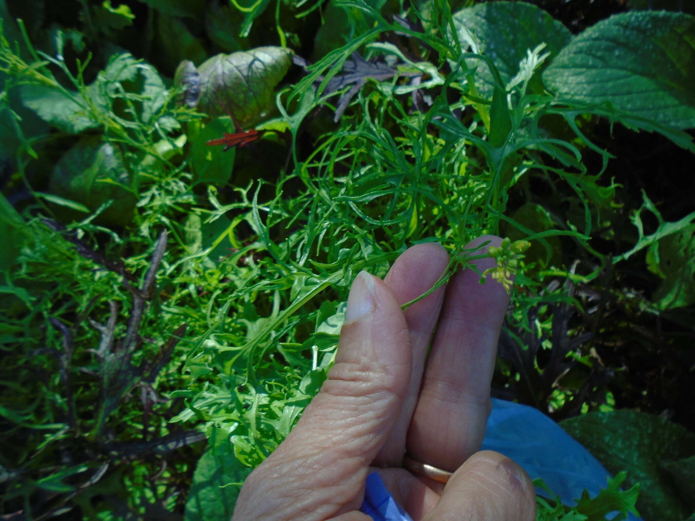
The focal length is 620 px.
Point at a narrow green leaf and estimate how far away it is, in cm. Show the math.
Location: (499, 119)
Endpoints: (499, 147), (500, 87)
Size in the image = √((500 - 499)² + (147 - 87)²) = 60 px
Real size ≈ 1.9 cm
Depth = focal length · real size / size in the image = 620 · 1.9 / 60 = 19.6 cm
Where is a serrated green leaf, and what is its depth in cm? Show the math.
Location: (242, 82)
Endpoints: (199, 106), (291, 56)
Size in the image = √((291 - 199)² + (106 - 56)²) = 105 px
Real size ≈ 5.1 cm
Depth = focal length · real size / size in the image = 620 · 5.1 / 105 = 30.1 cm
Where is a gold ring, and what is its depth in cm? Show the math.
Location: (426, 469)
Endpoints: (403, 460), (448, 479)
Size in the image = √((448 - 403)² + (479 - 460)²) = 49 px
Real size ≈ 1.8 cm
Depth = focal length · real size / size in the image = 620 · 1.8 / 49 = 22.8 cm
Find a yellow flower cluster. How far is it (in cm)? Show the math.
Location: (506, 261)
Endpoints: (497, 281), (517, 240)
Size in the image = √((517 - 497)² + (281 - 240)²) = 46 px
Real size ≈ 1.3 cm
Depth = focal length · real size / size in the image = 620 · 1.3 / 46 = 17.5 cm
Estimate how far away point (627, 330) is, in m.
0.284
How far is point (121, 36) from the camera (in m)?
0.355
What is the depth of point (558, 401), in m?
0.283
